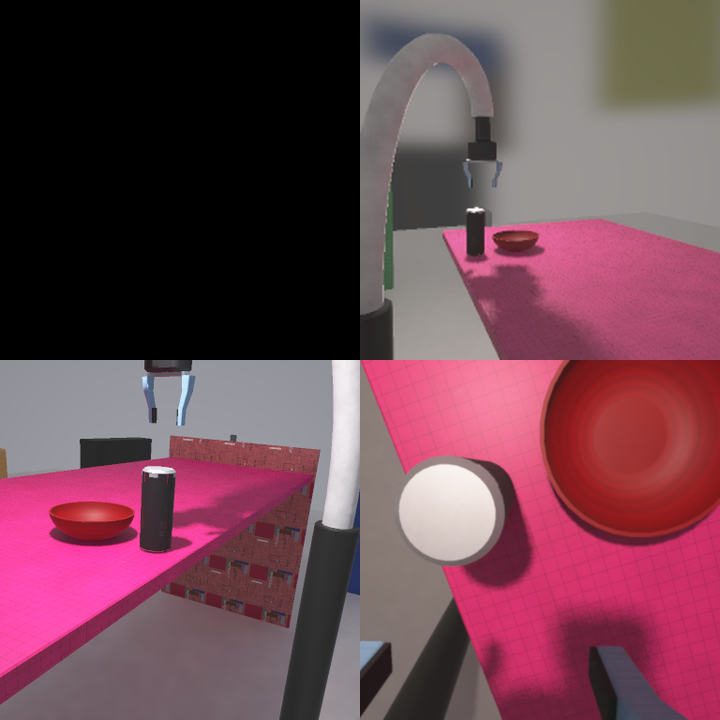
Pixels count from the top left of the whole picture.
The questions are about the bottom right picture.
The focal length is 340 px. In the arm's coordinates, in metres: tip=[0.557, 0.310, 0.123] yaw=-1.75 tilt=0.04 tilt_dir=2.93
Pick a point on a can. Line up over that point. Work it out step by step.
Can: at (453, 508)
Where the gripper would land: (515, 532)
Gap right in the image ≈ -0.024 m
Gap up in the image ≈ 0.036 m
Image right, in the arm's axes = (cos(yaw), sin(yaw)) = (cos(-1.75), sin(-1.75)) = (-0.178, -0.984)
Image up, in the arm's axes = (-sin(yaw), cos(yaw)) = (0.984, -0.178)
Move = gap right × image right + gap up × image up = -0.024 × (-0.178, -0.984) + 0.036 × (0.984, -0.178) = (0.040, 0.017) m
Target = tip + move = (0.557, 0.310) + (0.040, 0.017) = (0.597, 0.327) m
Length of the move = √(0.040² + 0.017²) = 0.043 m
Lined up to begin with (within 0.02 m)? 0.043 ≥ 0.02, so no
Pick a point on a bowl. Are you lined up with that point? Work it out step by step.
Bowl: at (647, 439)
Where the gripper would land: (515, 532)
Gap right in the image ≈ 0.106 m
Gap up in the image ≈ 0.078 m
Image right, in the arm's axes = (cos(yaw), sin(yaw)) = (cos(-1.75), sin(-1.75)) = (-0.178, -0.984)
Image up, in the arm's axes = (-sin(yaw), cos(yaw)) = (0.984, -0.178)
Move = gap right × image right + gap up × image up = 0.106 × (-0.178, -0.984) + 0.078 × (0.984, -0.178) = (0.058, -0.118) m
Target = tip + move = (0.557, 0.310) + (0.058, -0.118) = (0.615, 0.192) m
Length of the move = √(0.058² + (-0.118)²) = 0.131 m
Lined up (within 0.02 m)? 0.131 ≥ 0.02, so no
